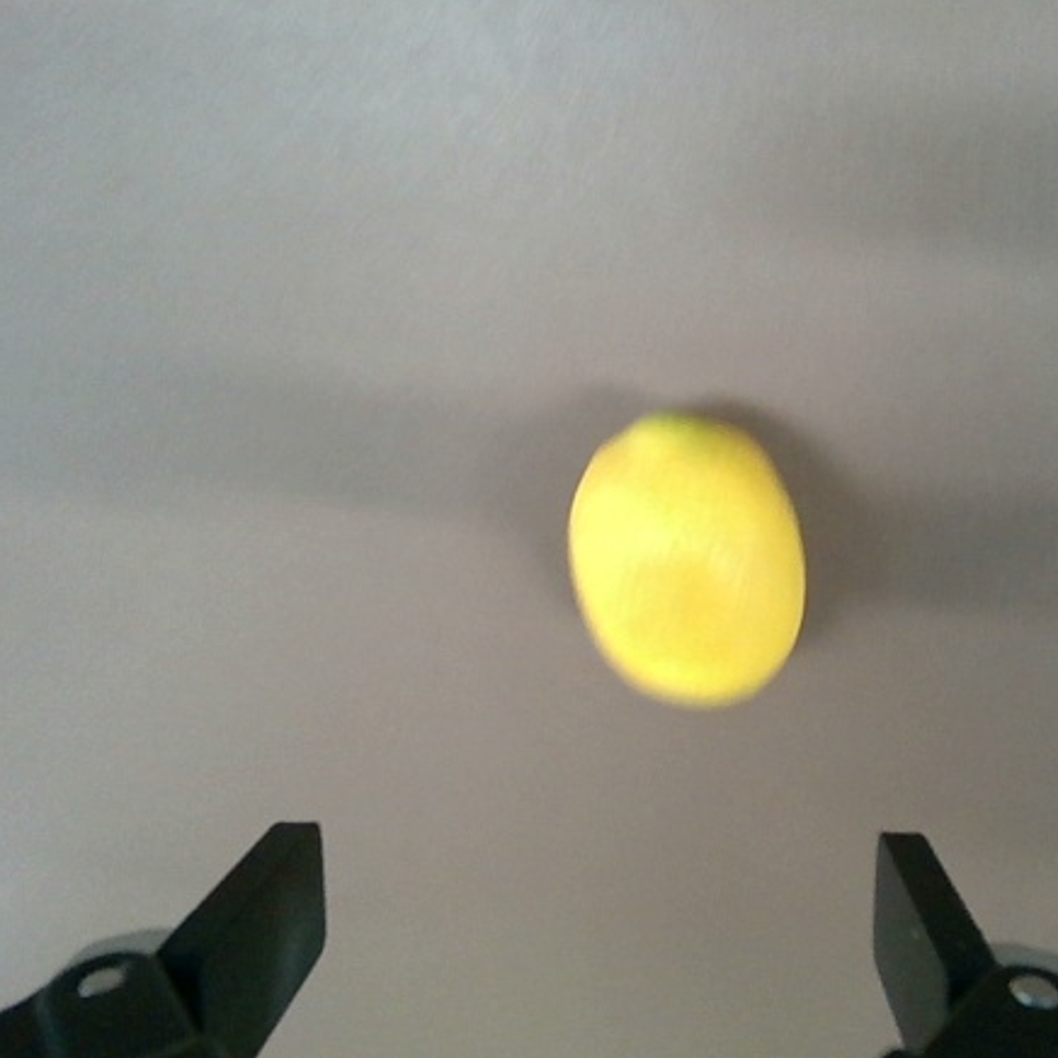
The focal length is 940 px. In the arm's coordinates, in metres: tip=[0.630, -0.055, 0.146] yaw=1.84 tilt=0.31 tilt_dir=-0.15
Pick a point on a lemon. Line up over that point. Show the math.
Lemon: at (685, 556)
Spot straight below the gripper: (667, 626)
Gap right in the picture ≈ 0.005 m
Gap up in the picture ≈ 0.021 m
Picture right, in the arm's axes = (cos(yaw), sin(yaw)) = (cos(1.84), sin(1.84)) = (-0.266, 0.964)
Picture up, in the arm's axes = (-sin(yaw), cos(yaw)) = (-0.964, -0.266)
Move = gap right × picture right + gap up × picture up = 0.005 × (-0.266, 0.964) + 0.021 × (-0.964, -0.266) = (-0.022, -0.001) m
New position = tip + move = (0.630, -0.055) + (-0.022, -0.001) = (0.608, -0.056) m
Distance to move = √((-0.022)² + (-0.001)²) = 0.022 m
Already lined up (within 0.02 m)? 0.022 ≥ 0.02, so no
